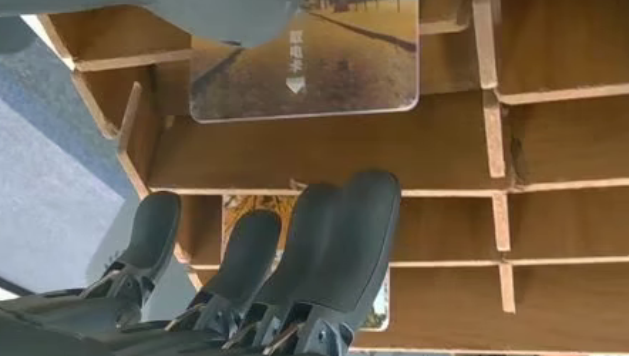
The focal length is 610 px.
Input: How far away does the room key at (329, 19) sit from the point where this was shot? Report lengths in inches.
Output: 5.7 inches
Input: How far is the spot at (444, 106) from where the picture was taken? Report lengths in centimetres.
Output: 17.8 centimetres
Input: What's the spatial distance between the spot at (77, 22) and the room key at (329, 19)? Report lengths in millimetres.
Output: 71 millimetres
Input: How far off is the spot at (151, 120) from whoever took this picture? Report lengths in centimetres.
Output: 19.2 centimetres
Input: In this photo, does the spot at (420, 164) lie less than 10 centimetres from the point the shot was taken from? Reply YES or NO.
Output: NO
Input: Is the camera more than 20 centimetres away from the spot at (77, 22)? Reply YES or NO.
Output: NO
